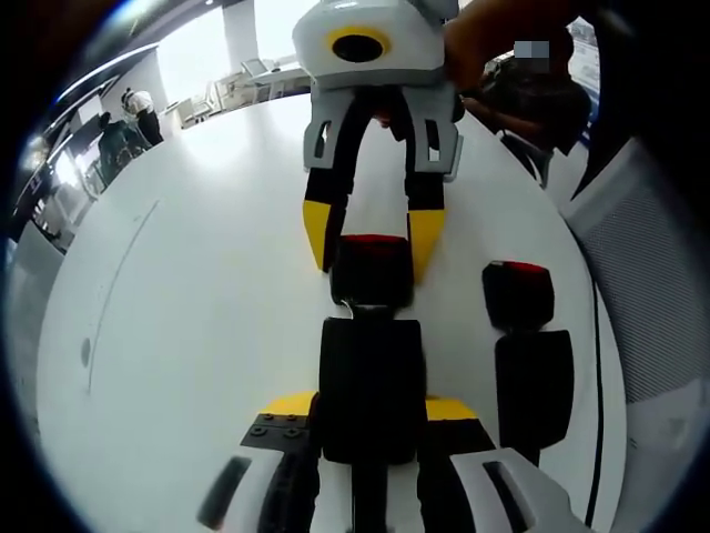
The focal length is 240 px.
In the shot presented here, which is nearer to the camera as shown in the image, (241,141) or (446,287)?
(446,287)

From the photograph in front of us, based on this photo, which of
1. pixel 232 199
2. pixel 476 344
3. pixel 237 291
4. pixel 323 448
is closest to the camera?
pixel 323 448

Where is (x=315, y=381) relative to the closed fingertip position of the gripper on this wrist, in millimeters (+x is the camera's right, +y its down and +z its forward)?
(-35, -1, 16)

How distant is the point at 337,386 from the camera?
10.1 centimetres

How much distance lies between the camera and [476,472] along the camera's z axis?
0.045 metres

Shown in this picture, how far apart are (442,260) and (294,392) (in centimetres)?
14.1

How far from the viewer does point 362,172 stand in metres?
0.236

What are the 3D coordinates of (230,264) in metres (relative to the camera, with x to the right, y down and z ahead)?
(-0.116, -0.018, 0.175)

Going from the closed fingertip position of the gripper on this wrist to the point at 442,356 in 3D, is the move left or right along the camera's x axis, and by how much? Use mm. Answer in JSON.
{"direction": "right", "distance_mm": 43}

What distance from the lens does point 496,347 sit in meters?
0.127

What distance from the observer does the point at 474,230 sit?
19.4 cm

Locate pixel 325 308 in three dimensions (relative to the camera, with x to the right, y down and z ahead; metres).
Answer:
(-0.028, 0.015, 0.156)

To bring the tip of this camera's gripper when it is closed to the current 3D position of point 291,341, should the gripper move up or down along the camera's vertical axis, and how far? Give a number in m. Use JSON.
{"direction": "up", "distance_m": 0.022}

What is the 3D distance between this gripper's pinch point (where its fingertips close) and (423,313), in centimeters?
6.5

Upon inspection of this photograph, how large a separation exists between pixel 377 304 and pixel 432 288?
0.047m

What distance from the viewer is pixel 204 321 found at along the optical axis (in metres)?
0.149

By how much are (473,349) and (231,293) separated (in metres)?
0.180

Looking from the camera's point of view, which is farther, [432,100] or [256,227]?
[256,227]

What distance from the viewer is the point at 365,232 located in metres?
0.190

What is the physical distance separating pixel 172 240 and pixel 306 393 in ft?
0.774

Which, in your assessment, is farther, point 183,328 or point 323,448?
point 183,328

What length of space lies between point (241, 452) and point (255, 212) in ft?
0.692

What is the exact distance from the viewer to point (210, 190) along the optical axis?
0.776ft

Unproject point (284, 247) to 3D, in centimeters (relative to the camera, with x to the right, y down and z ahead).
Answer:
(-6.8, -3.1, 18.3)

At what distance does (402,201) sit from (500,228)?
100 mm

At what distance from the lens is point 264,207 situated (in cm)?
21.1

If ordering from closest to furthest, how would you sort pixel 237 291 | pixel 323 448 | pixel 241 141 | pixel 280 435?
pixel 280 435 → pixel 323 448 → pixel 237 291 → pixel 241 141
